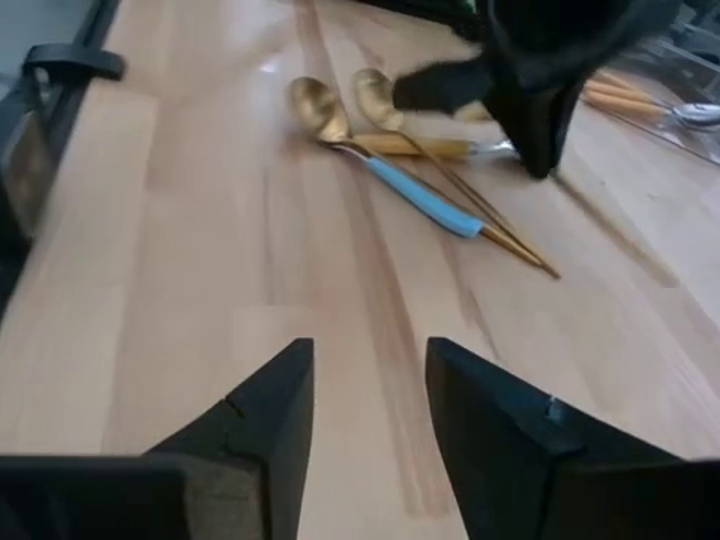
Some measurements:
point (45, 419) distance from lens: 16 centimeters.
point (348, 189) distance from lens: 32 centimeters.
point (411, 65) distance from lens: 50 centimeters.
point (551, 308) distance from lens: 30 centimeters.
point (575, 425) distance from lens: 7 centimeters.
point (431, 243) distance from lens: 30 centimeters.
